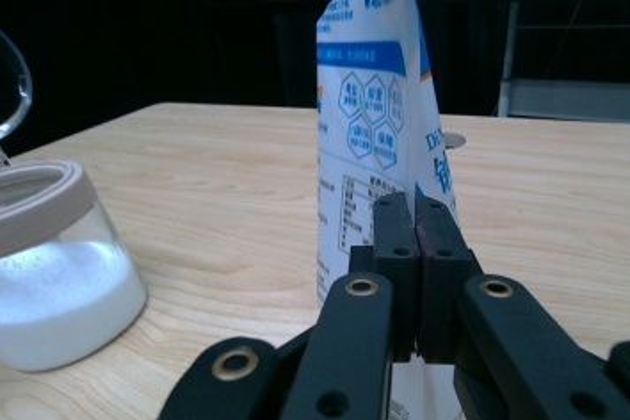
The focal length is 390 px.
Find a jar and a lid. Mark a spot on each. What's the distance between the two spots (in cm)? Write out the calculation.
Jar: pixel (72, 294), depth: about 19.9 cm
Lid: pixel (47, 191), depth: about 18.5 cm
Difference across the image: about 5.3 cm
Depth difference = 19.9 - 18.5 = 1.4 cm
Straight-line distance = sqrt(difference across the image^2 + depth difference^2) = sqrt(5.3^2 + 1.4^2) = 5.5 cm
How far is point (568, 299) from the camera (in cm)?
21.9
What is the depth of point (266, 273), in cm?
26.3
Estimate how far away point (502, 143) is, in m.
0.407
